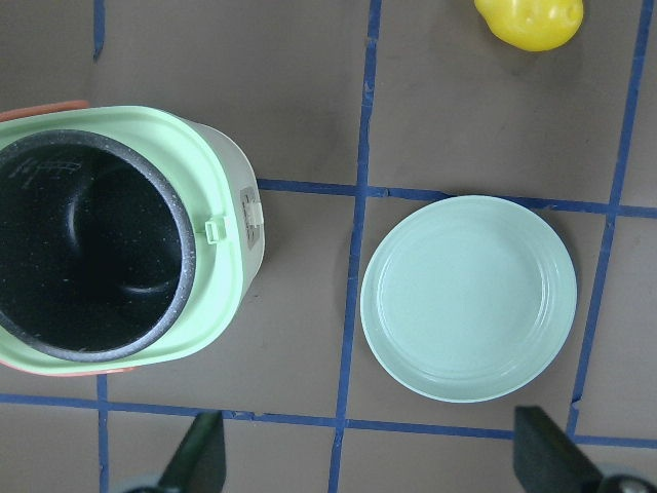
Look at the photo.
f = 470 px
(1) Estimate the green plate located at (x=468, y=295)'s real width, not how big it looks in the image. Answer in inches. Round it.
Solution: 8 inches
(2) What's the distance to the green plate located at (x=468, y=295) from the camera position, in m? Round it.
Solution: 0.46 metres
